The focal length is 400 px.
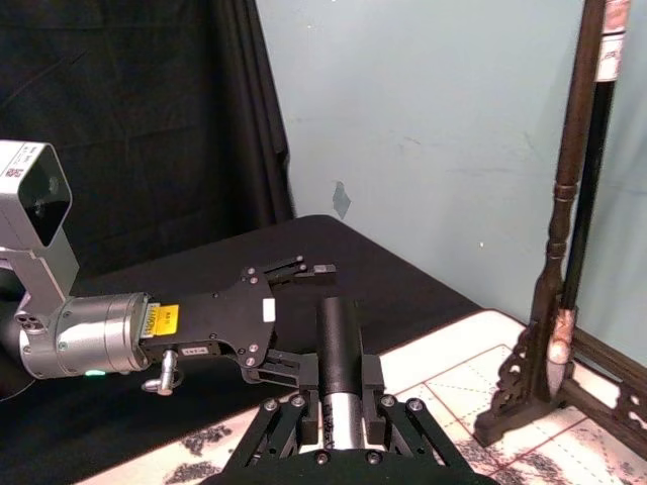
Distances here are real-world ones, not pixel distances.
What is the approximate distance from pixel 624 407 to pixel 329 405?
0.704 ft

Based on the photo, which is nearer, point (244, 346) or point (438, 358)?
point (244, 346)

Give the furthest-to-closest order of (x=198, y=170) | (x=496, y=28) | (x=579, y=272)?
(x=198, y=170)
(x=496, y=28)
(x=579, y=272)

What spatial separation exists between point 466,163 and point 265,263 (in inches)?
13.53

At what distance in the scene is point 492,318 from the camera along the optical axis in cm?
44.3

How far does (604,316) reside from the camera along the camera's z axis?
1.153ft

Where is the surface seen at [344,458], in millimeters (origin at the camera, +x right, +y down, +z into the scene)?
(6, 60, 110)

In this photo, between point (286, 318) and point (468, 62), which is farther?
point (286, 318)

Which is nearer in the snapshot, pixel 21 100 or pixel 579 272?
pixel 579 272

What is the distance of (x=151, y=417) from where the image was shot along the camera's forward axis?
0.383m

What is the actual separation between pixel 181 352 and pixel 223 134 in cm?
71.4

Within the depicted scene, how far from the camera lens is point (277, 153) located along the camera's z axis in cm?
89.6

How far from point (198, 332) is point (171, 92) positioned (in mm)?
697

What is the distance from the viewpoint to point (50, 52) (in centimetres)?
70.1

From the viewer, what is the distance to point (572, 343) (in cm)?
26.5

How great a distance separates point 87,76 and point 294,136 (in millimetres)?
405

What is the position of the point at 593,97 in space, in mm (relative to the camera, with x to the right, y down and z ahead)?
(136, -72, 196)

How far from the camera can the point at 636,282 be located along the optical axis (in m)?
0.319

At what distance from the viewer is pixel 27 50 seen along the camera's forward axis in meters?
0.685

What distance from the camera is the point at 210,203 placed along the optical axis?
934 millimetres

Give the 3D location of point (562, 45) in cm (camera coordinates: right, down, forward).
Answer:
(19.5, -15.8, 31.8)

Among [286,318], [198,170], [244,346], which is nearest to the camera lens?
[244,346]

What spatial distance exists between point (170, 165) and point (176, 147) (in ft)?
0.136
